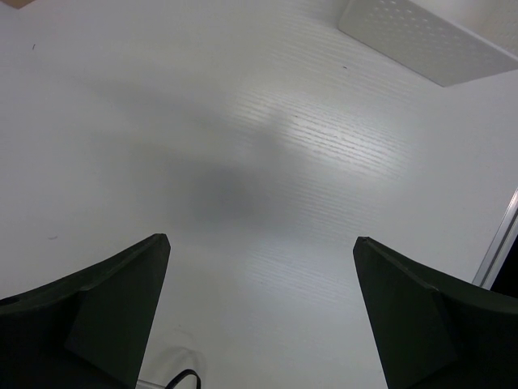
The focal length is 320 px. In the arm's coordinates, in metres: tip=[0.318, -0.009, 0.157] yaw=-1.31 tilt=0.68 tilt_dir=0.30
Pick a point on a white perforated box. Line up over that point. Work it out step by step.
White perforated box: pixel (454, 42)
Going straight down, the gripper lands at: (265, 189)
Error right in the image ≈ 0.132 m
Error up in the image ≈ 0.115 m
Image right, in the arm's axes = (cos(yaw), sin(yaw)) = (cos(-1.31), sin(-1.31)) = (0.258, -0.966)
Image up, in the arm's axes = (-sin(yaw), cos(yaw)) = (0.966, 0.258)
Move = error right × image right + error up × image up = 0.132 × (0.258, -0.966) + 0.115 × (0.966, 0.258) = (0.145, -0.098) m
New position = tip + move = (0.318, -0.009) + (0.145, -0.098) = (0.463, -0.107) m
Length of the move = √(0.145² + (-0.098)²) = 0.175 m
Lined up before the move (within 0.02 m)? 0.175 ≥ 0.02, so no
